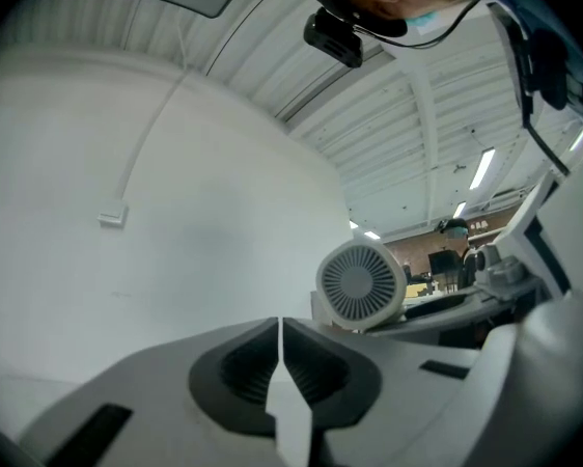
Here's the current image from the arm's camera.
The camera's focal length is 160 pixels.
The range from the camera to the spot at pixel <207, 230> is 58.5 cm.
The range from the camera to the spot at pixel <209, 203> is 62.0 cm.
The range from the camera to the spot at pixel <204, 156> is 66.4 cm.
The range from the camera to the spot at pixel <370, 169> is 216.4 cm.
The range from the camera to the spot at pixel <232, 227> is 67.5 cm.
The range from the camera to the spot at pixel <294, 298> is 80.9 cm.
